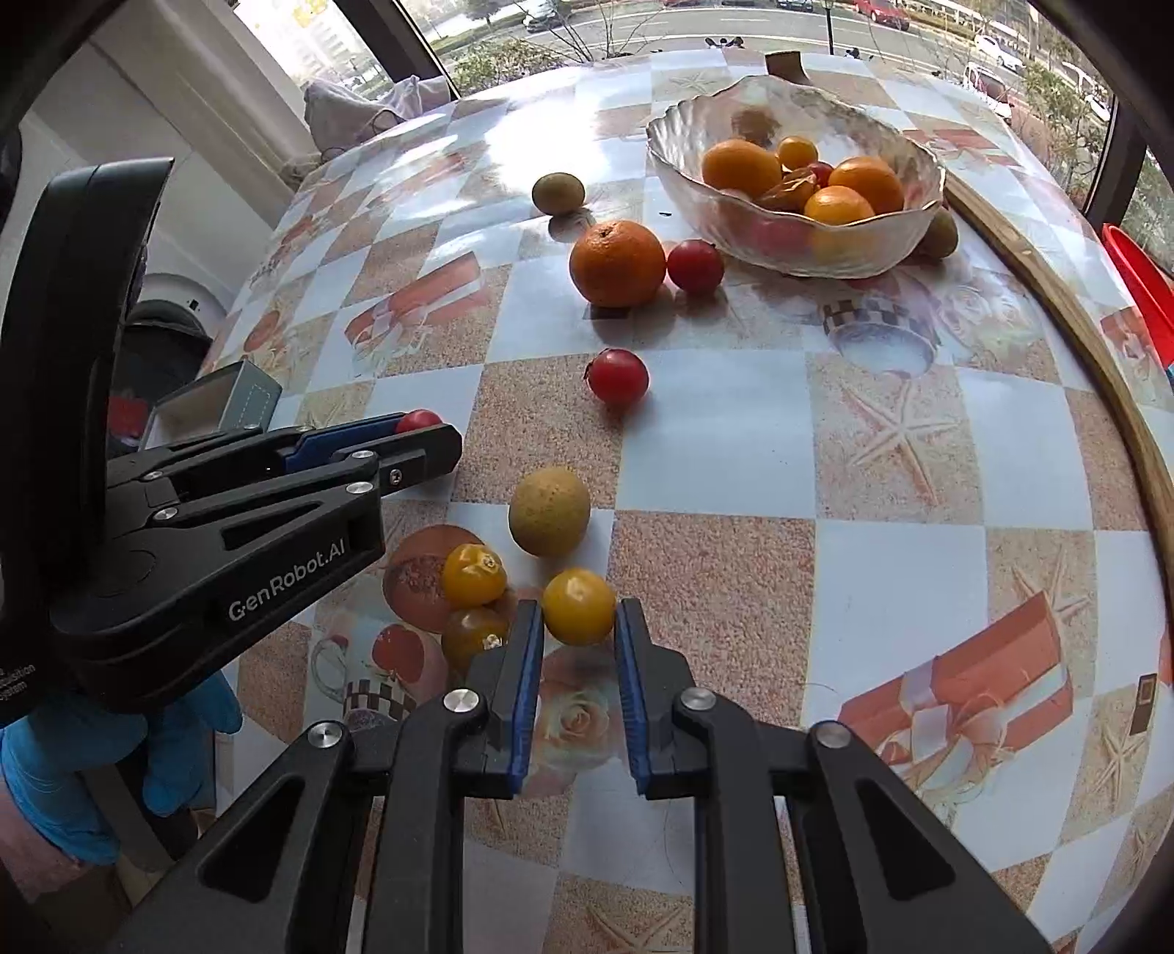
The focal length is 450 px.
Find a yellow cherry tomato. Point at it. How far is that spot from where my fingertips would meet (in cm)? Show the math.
Where the fingertips would meet: at (579, 626), depth: about 12.9 cm
Yellow cherry tomato: at (578, 606), depth: about 12.2 cm
Ahead = object depth - fingertip depth = 12.2 - 12.9 = -0.7 cm
Right of the fingertips: about 0.0 cm
Down from the fingertips: about -0.8 cm
Distance = sqrt(ahead^2 + right^2 + down^2) = sqrt((-0.7)^2 + 0.0^2 + (-0.8)^2) = 1.1 cm
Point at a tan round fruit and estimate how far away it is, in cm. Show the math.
Pixel: (549, 511)
Edges: (535, 556), (565, 466)
Size in pixels = sqrt((565 - 535)^2 + (556 - 466)^2) = 95 px
Real size: about 2.9 cm
Depth = focal length * real size / size in pixels = 450 * 2.9 / 95 = 13.7 cm
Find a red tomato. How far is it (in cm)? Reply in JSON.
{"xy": [695, 266], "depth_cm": 15.1}
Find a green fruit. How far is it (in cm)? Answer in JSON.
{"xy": [558, 193], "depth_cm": 19.2}
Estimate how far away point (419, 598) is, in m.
0.163
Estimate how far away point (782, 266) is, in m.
0.139
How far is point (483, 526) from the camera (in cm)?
16.3
